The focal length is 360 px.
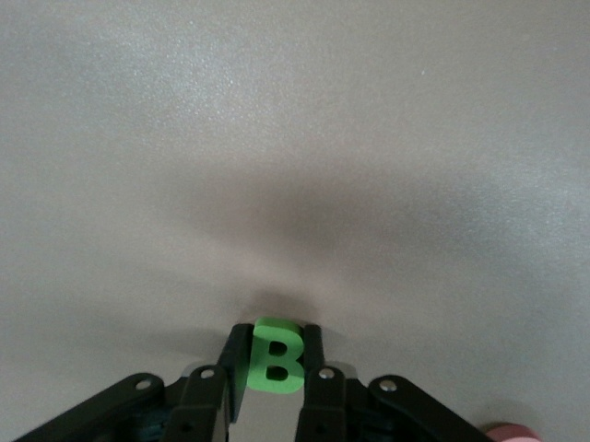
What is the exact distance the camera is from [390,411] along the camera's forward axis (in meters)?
0.10

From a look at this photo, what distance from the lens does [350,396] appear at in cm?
11.3

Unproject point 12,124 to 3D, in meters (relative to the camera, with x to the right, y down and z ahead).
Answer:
(-0.113, -0.040, 0.141)

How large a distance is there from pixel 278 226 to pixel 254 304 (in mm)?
36

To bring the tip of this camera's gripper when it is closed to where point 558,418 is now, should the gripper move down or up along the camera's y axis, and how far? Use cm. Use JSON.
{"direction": "down", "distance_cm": 2.7}

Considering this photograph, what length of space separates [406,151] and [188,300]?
0.11 meters

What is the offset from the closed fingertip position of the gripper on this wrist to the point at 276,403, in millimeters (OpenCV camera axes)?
(0, 21, 0)

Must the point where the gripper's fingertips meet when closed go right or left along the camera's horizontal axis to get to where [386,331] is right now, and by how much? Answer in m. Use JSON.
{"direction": "right", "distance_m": 0.049}

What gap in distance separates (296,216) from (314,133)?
0.112ft

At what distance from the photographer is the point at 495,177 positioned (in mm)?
142

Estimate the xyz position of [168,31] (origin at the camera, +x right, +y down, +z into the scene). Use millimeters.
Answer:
(-49, -72, 133)

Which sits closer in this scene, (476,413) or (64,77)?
(64,77)

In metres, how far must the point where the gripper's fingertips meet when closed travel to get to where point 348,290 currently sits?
0.05

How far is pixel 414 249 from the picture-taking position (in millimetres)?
148

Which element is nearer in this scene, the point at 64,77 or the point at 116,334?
the point at 64,77

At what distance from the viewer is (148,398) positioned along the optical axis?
0.10 meters

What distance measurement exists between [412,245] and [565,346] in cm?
8.4

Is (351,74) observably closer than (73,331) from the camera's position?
Yes

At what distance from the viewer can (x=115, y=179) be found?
5.68 inches

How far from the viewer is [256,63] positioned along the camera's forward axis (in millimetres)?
134

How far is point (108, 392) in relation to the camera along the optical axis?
0.346 ft

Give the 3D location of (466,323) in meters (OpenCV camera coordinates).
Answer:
(0.073, 0.043, 0.155)

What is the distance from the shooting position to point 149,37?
0.437 ft

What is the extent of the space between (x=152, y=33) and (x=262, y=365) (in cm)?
13.9

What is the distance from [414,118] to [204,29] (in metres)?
0.09
